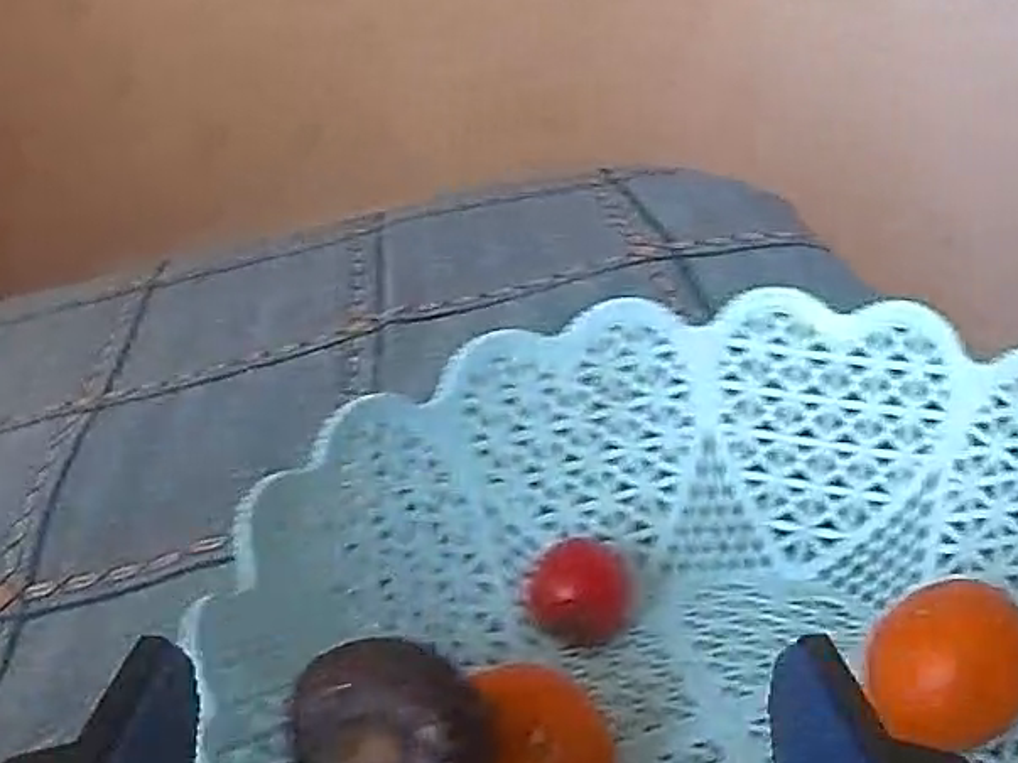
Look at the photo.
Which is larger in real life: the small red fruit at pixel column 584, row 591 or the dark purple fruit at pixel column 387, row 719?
the dark purple fruit
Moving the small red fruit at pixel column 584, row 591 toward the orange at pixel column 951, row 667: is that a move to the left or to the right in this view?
right
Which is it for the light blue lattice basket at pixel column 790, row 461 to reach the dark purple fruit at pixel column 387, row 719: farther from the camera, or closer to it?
closer
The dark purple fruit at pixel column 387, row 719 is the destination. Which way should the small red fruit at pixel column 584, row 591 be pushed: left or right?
left
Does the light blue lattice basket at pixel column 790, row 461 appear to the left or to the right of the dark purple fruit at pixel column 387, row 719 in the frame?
right
